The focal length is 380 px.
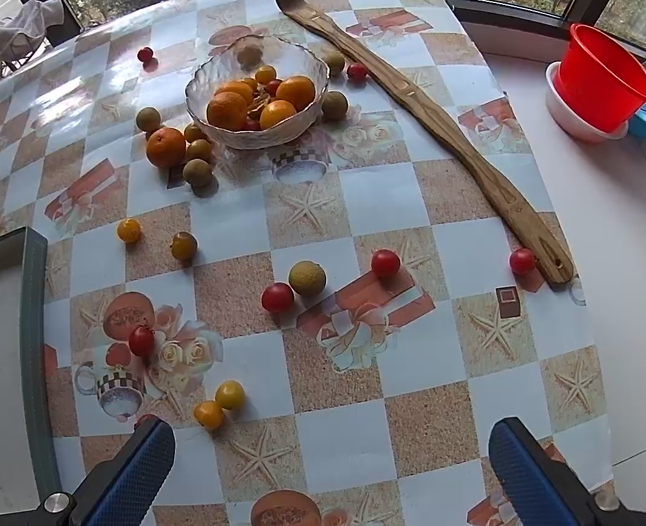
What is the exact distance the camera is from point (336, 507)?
231mm

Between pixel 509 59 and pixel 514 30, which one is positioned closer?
pixel 514 30

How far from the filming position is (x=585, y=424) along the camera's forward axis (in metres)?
0.234

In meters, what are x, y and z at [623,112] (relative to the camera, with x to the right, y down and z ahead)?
(0.909, -0.509, 0.813)

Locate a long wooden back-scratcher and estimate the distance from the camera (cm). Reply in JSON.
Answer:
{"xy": [425, 112], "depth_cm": 32.8}

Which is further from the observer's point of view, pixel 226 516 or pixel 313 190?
pixel 313 190

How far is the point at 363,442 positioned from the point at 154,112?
0.358 m

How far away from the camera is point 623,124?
2.889 feet

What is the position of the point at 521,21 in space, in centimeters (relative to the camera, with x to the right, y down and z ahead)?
(68.1, -88.5, 98.8)

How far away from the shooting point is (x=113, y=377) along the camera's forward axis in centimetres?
26.8

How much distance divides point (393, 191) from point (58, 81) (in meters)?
0.503

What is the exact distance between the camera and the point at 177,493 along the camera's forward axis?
0.774ft

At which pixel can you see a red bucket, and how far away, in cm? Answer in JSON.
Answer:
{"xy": [605, 79], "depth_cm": 74.5}

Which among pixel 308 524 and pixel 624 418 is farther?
pixel 624 418

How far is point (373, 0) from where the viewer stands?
0.407 m

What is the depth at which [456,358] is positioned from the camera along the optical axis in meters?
0.265

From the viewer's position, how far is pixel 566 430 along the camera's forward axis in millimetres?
235

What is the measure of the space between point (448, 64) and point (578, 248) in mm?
783

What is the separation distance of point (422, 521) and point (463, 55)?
464 mm

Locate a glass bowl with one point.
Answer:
(212, 85)
